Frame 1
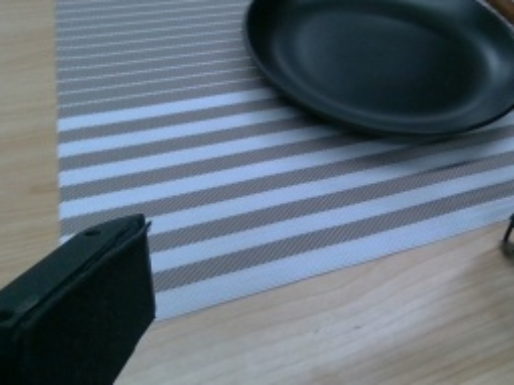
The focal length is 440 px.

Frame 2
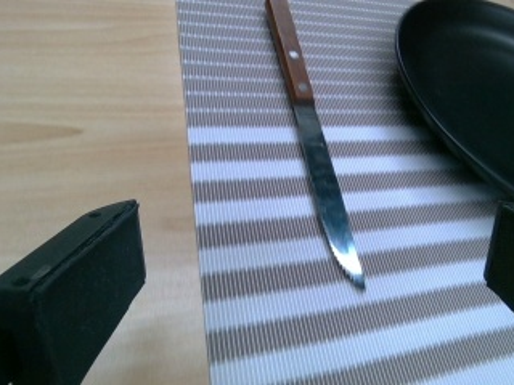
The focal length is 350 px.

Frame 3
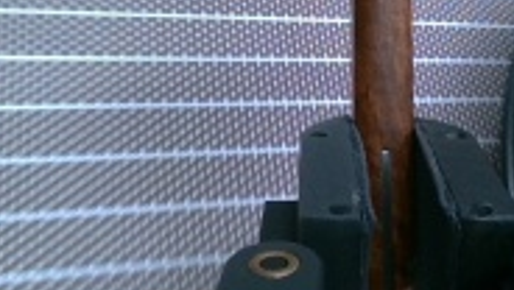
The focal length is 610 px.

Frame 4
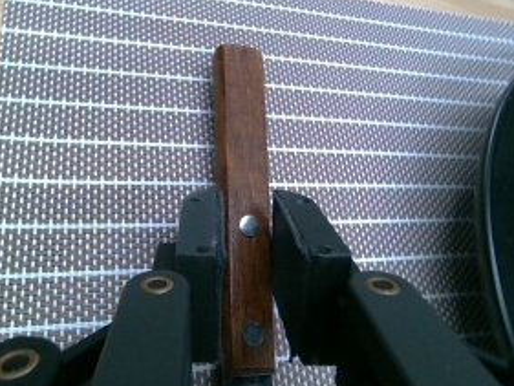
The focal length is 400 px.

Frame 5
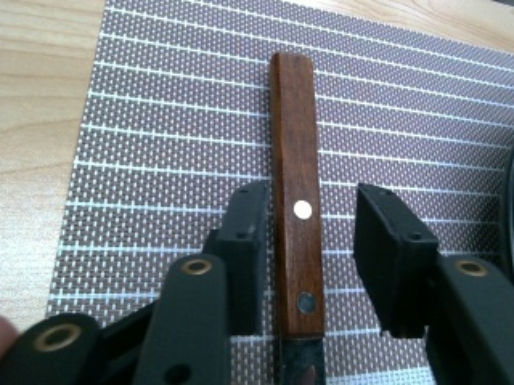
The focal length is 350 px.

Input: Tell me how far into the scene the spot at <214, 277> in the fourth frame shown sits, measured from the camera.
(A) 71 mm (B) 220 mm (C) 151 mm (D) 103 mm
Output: (A)
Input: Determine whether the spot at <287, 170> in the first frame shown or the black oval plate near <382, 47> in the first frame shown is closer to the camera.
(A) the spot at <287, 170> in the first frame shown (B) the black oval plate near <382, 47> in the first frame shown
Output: (A)
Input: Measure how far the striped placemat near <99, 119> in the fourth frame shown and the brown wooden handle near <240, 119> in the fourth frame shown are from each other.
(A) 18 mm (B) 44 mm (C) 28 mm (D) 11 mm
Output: (B)
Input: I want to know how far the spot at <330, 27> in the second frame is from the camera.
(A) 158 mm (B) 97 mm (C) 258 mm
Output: (C)
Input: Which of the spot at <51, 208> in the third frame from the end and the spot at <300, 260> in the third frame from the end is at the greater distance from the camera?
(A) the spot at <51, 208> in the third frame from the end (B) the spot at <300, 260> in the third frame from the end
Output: (A)
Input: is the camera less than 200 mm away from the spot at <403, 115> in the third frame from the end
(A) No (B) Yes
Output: (B)
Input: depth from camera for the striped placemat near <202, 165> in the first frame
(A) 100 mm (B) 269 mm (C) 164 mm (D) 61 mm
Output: (B)
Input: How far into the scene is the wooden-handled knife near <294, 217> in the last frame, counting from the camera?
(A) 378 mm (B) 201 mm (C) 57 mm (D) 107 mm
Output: (D)
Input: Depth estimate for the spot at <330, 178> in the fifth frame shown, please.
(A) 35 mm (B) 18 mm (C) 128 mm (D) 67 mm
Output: (C)
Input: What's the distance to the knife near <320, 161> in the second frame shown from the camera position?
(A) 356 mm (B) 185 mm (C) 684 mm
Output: (B)
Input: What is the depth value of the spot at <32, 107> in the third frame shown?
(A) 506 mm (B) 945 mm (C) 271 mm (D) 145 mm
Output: (D)
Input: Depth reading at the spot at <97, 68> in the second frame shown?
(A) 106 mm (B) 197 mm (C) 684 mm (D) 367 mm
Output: (B)
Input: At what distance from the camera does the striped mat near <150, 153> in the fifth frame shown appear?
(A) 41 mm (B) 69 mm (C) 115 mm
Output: (C)
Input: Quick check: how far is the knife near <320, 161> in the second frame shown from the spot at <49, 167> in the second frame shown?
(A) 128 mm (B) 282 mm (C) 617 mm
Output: (A)
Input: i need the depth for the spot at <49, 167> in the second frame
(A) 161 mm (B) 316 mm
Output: (A)
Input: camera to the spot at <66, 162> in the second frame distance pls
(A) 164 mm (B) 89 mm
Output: (A)
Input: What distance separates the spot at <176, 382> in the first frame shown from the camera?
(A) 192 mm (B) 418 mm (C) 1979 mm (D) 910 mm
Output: (A)
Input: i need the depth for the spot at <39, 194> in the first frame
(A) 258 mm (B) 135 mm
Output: (A)
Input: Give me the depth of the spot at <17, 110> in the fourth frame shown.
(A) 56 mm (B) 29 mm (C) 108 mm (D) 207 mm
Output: (C)
